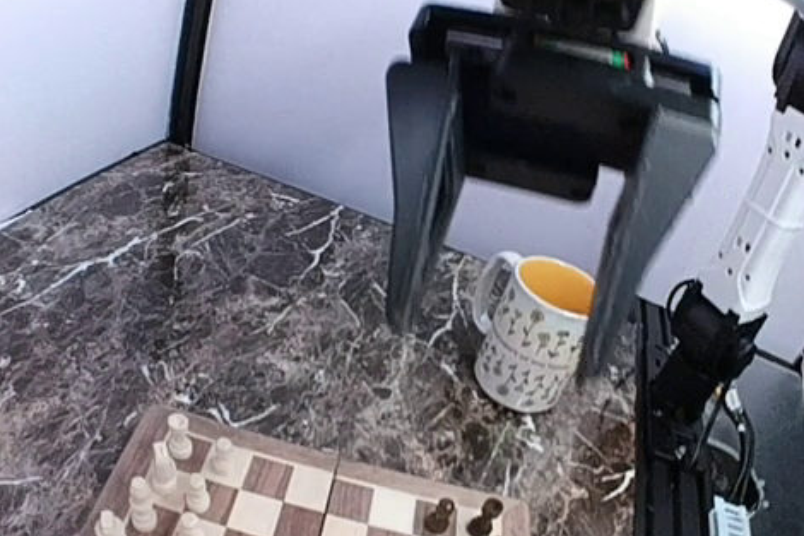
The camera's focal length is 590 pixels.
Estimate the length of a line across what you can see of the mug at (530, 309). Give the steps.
Actual span ≈ 14.2 cm
Opposite edges: (508, 408), (543, 255)
Span in the image = √((543 - 508)² + (408 - 255)²) = 157 px
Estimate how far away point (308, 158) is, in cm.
80.7
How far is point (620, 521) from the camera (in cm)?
46.4
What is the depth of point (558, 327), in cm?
47.3
